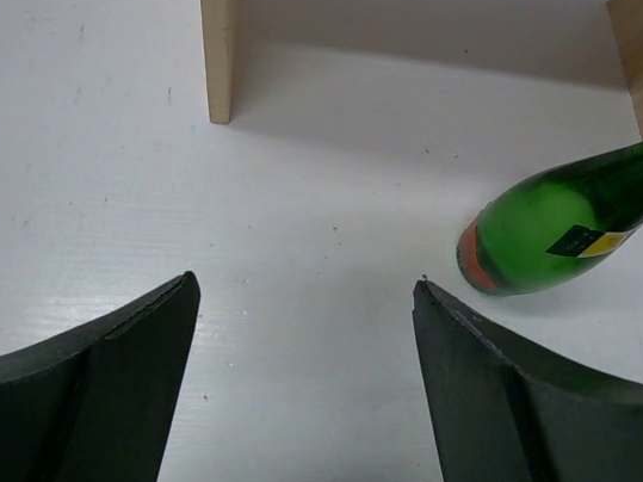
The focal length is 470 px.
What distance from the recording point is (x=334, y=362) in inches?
12.22

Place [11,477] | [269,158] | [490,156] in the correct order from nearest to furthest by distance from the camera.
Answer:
[11,477], [269,158], [490,156]

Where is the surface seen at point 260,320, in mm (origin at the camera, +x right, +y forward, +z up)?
(-40, 311, -53)

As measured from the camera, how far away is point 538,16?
1.466ft

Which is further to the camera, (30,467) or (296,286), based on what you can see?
(296,286)

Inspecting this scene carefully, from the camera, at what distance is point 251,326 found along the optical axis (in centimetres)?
30.8

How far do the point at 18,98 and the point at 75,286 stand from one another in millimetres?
148

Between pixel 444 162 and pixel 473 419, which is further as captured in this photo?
pixel 444 162

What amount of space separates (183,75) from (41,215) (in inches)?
5.73

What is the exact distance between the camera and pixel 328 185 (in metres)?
0.350

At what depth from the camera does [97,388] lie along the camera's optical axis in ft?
0.281

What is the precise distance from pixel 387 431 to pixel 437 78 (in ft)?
0.944

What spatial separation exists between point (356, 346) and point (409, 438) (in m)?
0.068

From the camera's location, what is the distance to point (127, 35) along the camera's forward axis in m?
0.362

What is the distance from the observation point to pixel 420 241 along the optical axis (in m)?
0.349

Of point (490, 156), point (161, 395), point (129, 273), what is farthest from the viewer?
point (490, 156)

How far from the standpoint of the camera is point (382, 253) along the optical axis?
13.42 inches

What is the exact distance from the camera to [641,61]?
425 millimetres

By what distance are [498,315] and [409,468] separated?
12.4 cm

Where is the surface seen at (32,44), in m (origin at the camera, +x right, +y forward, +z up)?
(-0.217, 0.345, 0.147)

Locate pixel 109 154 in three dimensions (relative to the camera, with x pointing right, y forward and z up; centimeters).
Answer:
(-15.0, 32.9, 6.1)

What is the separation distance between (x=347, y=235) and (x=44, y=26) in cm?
28.1
